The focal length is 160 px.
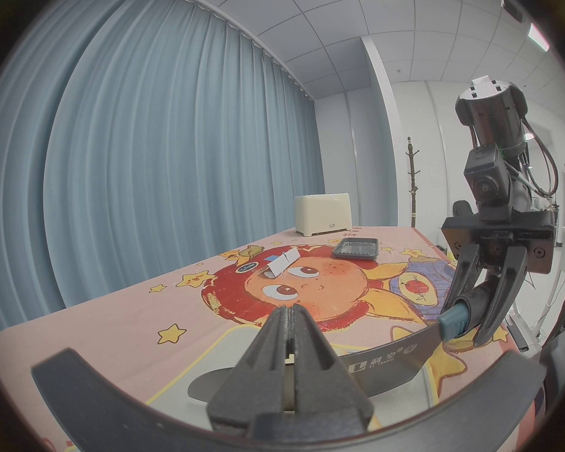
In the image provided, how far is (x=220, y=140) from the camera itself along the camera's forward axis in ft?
3.273

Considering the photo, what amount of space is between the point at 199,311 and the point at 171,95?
1.150 m

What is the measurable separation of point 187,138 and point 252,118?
67.9 cm

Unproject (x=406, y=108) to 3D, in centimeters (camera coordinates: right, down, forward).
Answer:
(192.3, -183.0, 174.3)

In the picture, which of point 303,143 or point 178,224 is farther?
point 303,143

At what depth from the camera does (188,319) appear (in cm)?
17.5

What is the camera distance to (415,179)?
6.345 feet

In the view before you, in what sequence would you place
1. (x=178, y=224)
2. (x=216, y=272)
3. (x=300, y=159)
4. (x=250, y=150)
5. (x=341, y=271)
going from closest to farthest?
(x=341, y=271), (x=216, y=272), (x=178, y=224), (x=250, y=150), (x=300, y=159)

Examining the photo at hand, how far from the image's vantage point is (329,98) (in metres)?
2.497

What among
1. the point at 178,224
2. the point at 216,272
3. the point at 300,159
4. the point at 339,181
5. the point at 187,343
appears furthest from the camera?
the point at 339,181

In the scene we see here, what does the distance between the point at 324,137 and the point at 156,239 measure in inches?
118.70

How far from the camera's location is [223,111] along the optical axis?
0.999 metres

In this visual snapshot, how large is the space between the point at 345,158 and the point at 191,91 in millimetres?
2523

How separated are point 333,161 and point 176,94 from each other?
2.592 m

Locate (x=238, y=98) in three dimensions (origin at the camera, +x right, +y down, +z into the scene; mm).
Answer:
(-375, -1074, 1107)

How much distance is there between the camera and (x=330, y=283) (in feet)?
0.825

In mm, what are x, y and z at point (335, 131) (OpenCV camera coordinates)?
(965, -1725, 2584)

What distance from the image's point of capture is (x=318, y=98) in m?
2.597

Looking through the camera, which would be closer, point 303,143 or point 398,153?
point 398,153

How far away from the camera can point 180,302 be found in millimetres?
216

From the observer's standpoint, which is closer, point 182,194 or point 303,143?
point 182,194

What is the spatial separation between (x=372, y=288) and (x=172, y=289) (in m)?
0.349

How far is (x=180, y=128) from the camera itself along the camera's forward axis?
0.761 metres
